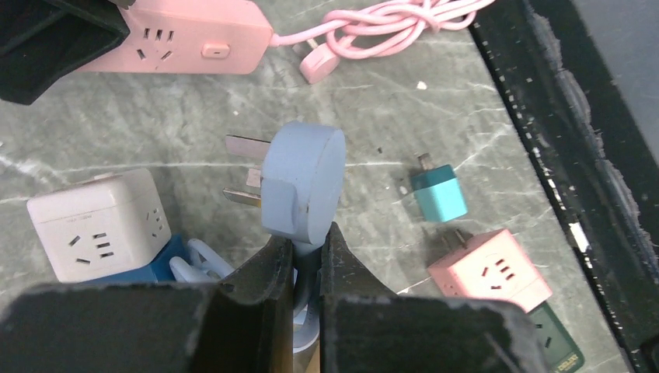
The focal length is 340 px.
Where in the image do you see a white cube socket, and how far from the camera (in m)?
(97,225), 0.198 m

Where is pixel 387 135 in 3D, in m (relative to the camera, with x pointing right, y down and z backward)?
(0.056, -0.051, -0.323)

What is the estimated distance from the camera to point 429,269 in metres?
0.302

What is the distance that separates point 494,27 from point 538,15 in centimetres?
5.2

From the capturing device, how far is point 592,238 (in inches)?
13.04

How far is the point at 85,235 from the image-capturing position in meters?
0.198

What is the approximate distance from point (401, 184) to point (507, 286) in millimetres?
122

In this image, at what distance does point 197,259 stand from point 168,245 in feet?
0.082

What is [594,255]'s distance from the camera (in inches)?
12.96

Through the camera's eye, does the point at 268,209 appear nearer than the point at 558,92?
Yes

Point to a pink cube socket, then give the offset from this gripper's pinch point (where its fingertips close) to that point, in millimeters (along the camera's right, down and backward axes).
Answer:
[489, 272], offset (129, 46, -105)

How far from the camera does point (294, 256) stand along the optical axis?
0.375 ft

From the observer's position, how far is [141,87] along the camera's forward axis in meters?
0.304

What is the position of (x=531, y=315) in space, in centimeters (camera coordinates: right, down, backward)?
(2.0, 1.3, -3.3)

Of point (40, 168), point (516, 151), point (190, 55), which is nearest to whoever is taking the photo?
point (190, 55)

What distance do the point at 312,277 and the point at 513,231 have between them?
0.275m

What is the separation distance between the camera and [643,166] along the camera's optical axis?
0.341m

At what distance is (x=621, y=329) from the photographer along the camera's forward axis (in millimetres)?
323

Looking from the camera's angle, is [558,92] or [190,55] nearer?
[190,55]

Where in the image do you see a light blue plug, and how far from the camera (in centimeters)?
(303, 183), 9.3 centimeters

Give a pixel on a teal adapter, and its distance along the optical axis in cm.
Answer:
(439, 193), 27.8 cm
